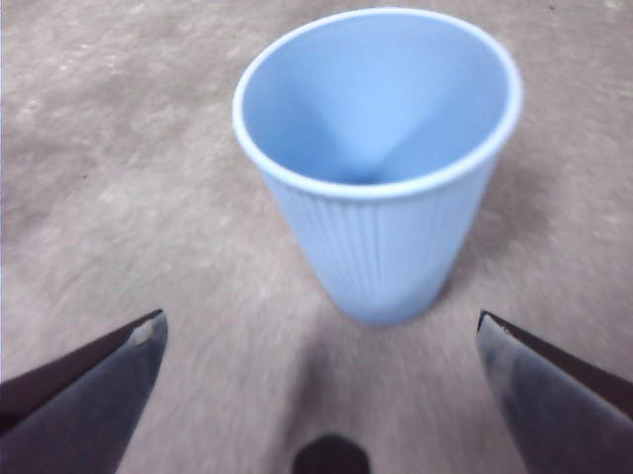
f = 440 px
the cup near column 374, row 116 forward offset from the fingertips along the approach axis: 0.074 metres.
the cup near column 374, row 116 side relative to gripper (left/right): Right.
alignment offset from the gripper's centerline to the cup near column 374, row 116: 0.021 metres right / 0.052 metres up.
